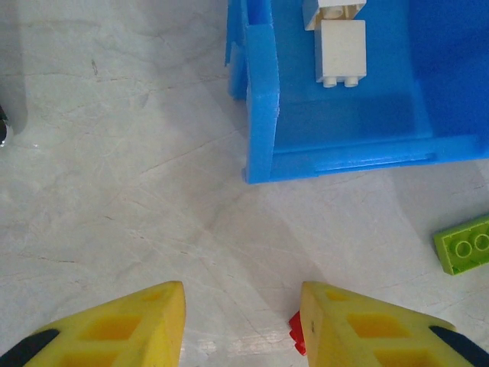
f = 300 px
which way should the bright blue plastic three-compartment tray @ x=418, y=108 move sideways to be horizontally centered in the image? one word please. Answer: left
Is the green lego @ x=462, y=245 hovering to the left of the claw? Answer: no
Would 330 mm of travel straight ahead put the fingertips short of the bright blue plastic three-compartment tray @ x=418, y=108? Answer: no
